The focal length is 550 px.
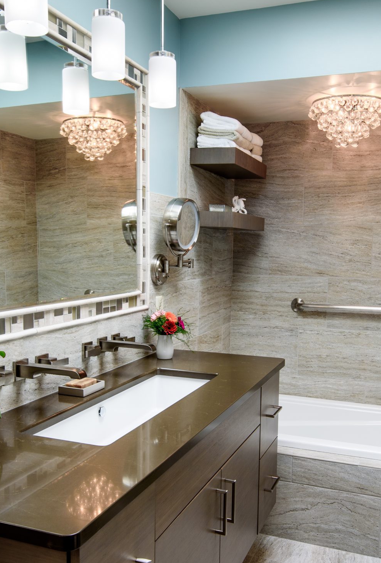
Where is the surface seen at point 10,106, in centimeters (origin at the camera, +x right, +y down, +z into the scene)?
(-50, -49, 160)

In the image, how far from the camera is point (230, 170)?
10.3 feet

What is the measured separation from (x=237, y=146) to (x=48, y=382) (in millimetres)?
1685

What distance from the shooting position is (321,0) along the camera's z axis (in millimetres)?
2547

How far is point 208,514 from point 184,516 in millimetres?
199

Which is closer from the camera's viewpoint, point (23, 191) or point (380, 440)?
point (23, 191)

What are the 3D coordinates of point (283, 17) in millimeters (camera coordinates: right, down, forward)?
(426, -1197, 2610)

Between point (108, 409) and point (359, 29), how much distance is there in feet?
6.40

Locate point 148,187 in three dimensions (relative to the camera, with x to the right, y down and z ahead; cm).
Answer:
(-18, -40, 242)

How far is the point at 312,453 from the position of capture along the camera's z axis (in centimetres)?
247

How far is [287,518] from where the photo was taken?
2484mm

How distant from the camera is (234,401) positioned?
168cm

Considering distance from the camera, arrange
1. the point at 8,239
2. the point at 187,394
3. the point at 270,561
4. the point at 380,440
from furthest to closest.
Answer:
the point at 380,440
the point at 270,561
the point at 187,394
the point at 8,239

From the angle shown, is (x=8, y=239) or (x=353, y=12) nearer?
(x=8, y=239)

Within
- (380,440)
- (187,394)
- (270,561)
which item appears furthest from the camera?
(380,440)

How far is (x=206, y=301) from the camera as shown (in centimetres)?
319

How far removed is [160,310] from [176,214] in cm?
43

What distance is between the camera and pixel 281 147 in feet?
11.5

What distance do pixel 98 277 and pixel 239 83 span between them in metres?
1.26

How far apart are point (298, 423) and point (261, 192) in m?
1.46

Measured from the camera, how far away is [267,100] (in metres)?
3.01

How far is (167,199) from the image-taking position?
2634mm

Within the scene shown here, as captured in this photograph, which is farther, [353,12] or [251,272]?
[251,272]
